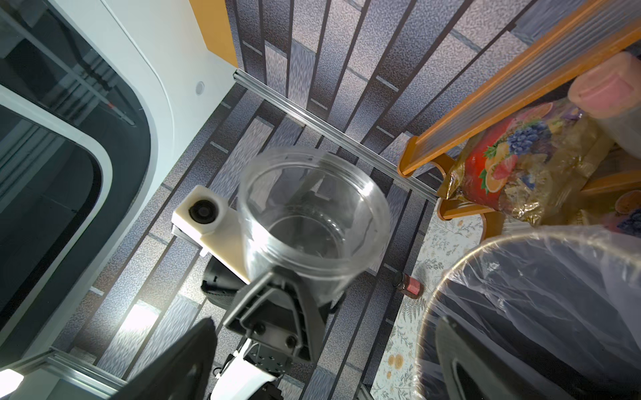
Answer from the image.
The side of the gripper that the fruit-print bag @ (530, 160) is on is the right.
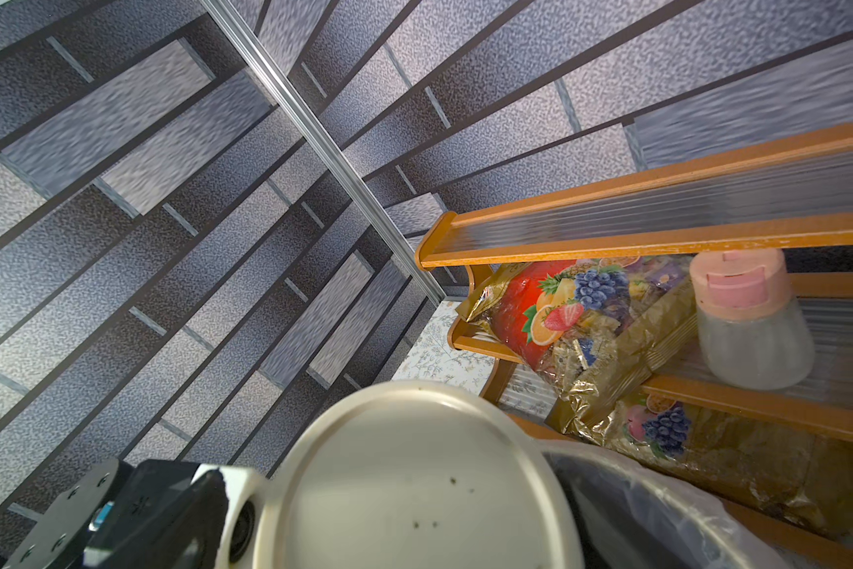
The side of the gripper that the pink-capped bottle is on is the right.
